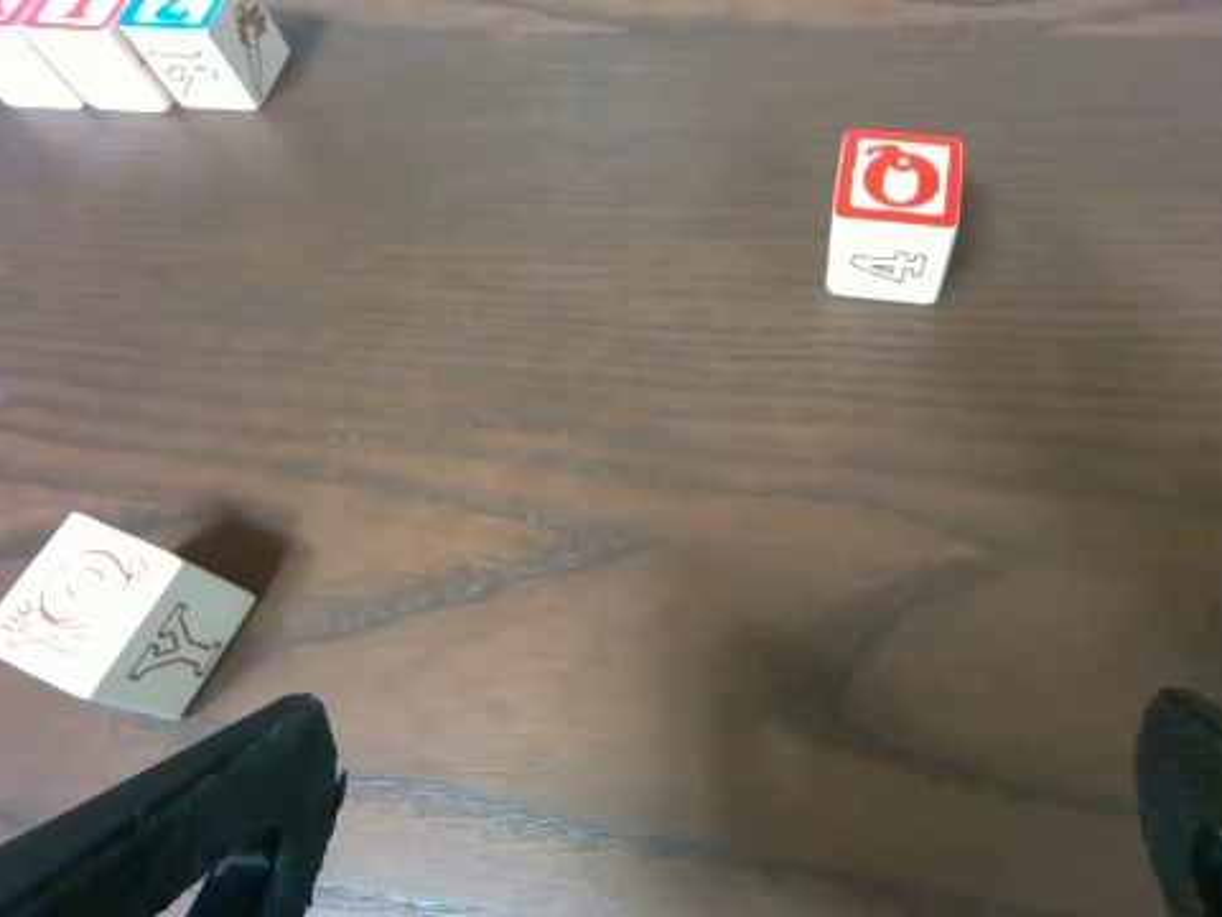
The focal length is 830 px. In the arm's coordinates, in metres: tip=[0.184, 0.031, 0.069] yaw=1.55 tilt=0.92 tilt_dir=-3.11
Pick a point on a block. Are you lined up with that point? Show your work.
Block: pixel (115, 620)
Spot straight below the gripper: (751, 818)
Offset right in the picture ≈ -0.125 m
Offset up in the picture ≈ 0.032 m
Picture right, in the arm's axes = (cos(yaw), sin(yaw)) = (cos(1.55), sin(1.55)) = (0.021, 1.000)
Picture up, in the arm's axes = (-sin(yaw), cos(yaw)) = (-1.000, 0.021)
Move = offset right × picture right + offset up × picture up = -0.125 × (0.021, 1.000) + 0.032 × (-1.000, 0.021) = (-0.035, -0.124) m
Goal = tip + move = (0.184, 0.031) + (-0.035, -0.124) = (0.149, -0.093) m
Length of the move = √((-0.035)² + (-0.124)²) = 0.129 m
Lined up (within 0.02 m)? 0.129 ≥ 0.02, so no
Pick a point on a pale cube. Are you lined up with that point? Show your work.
Pale cube: pixel (212, 47)
Spot straight below the gripper: (751, 818)
Offset right in the picture ≈ -0.161 m
Offset up in the picture ≈ 0.212 m
Picture right, in the arm's axes = (cos(yaw), sin(yaw)) = (cos(1.55), sin(1.55)) = (0.021, 1.000)
Picture up, in the arm's axes = (-sin(yaw), cos(yaw)) = (-1.000, 0.021)
Move = offset right × picture right + offset up × picture up = -0.161 × (0.021, 1.000) + 0.212 × (-1.000, 0.021) = (-0.215, -0.157) m
Goal = tip + move = (0.184, 0.031) + (-0.215, -0.157) = (-0.031, -0.126) m
Length of the move = √((-0.215)² + (-0.157)²) = 0.266 m
Lined up (within 0.02 m)? 0.266 ≥ 0.02, so no
